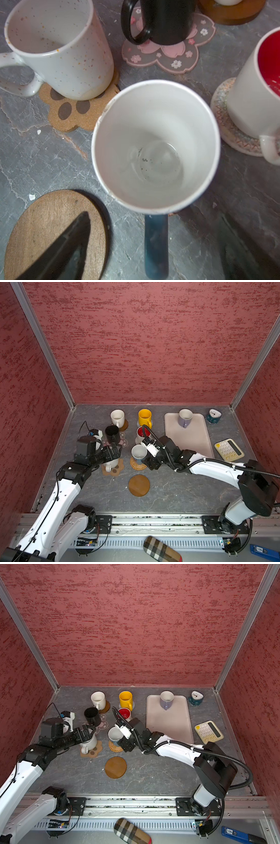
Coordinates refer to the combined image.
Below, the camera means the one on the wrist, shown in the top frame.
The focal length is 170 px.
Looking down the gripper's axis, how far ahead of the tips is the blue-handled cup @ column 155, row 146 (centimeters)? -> 12 centimeters
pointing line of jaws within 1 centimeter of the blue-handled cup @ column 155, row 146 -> no
